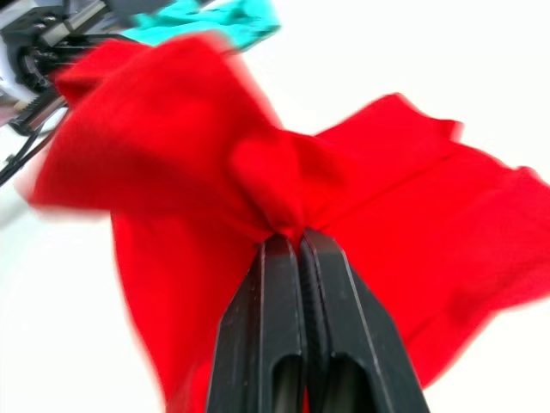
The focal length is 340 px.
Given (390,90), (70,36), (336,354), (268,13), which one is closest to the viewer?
(336,354)

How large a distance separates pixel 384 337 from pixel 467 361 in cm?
10.9

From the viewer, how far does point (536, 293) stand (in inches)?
5.80

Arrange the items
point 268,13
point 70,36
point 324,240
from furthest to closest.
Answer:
point 268,13 > point 70,36 > point 324,240

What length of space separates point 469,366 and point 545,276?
0.186 feet

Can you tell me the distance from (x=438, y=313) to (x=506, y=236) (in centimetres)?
5.9

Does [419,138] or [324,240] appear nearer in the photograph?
[324,240]

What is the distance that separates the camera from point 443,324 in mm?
148

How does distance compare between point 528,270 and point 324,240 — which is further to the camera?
point 528,270

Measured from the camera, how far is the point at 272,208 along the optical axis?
0.281ft

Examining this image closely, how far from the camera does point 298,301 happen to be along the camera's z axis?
2.49 inches

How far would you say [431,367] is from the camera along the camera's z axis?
140 millimetres

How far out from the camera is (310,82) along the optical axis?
353 millimetres

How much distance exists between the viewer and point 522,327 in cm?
14.0

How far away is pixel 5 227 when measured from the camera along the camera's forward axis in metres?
0.355

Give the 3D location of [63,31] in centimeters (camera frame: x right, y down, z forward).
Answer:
(-13.5, -11.0, 21.1)

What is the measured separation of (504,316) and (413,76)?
8.78 inches

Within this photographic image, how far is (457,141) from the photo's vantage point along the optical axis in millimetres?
221

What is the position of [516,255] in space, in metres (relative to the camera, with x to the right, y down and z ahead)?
(0.117, 0.025, 0.161)

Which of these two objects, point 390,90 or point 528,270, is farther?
point 390,90

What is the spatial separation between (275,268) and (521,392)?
0.401 ft

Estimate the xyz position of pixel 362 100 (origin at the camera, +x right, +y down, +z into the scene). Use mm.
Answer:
(78, -93, 299)

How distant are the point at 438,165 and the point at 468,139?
1.23 inches
